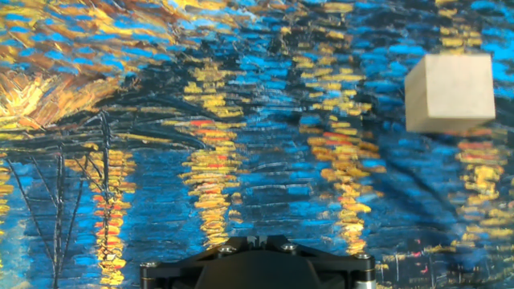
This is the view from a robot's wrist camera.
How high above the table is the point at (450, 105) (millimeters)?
59 mm.
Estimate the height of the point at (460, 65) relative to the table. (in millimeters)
60 mm.
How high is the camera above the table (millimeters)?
382 mm.
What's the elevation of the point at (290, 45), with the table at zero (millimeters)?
0 mm.
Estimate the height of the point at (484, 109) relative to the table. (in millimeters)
59 mm.
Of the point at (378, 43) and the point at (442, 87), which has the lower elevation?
The point at (378, 43).
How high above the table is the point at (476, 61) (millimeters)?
60 mm.
